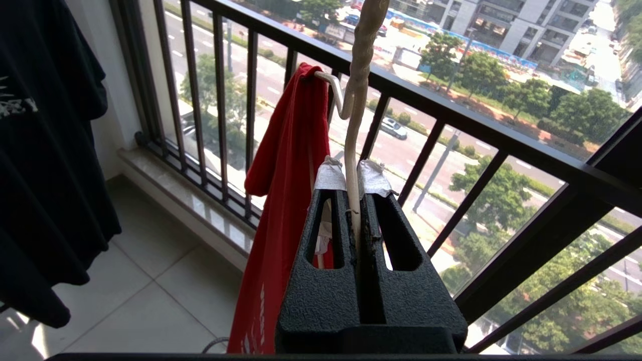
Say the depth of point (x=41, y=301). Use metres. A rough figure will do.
0.65 m

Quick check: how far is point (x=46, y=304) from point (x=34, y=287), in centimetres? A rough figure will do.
6 cm

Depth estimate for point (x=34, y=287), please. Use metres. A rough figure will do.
0.63 m

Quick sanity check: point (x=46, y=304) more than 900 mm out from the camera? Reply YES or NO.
NO

